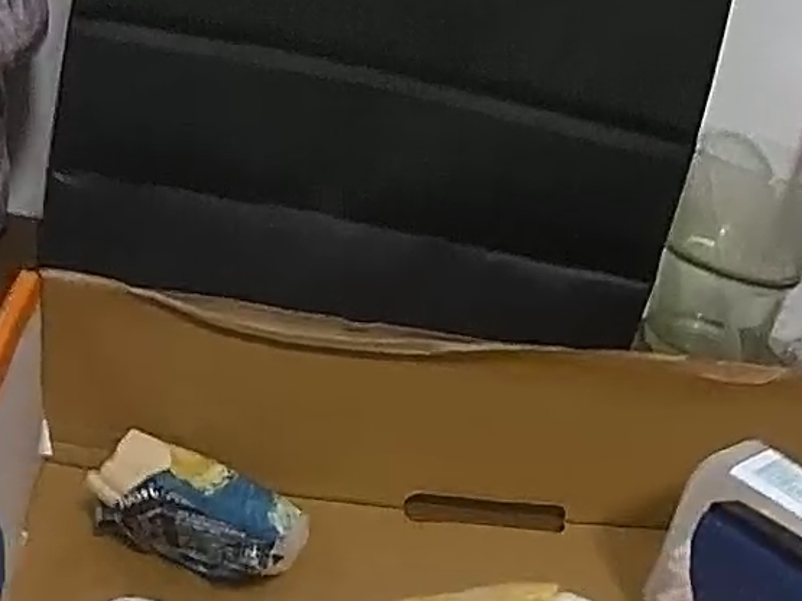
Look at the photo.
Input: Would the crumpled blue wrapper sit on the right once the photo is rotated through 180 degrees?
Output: Yes
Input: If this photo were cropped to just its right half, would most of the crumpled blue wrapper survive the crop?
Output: No
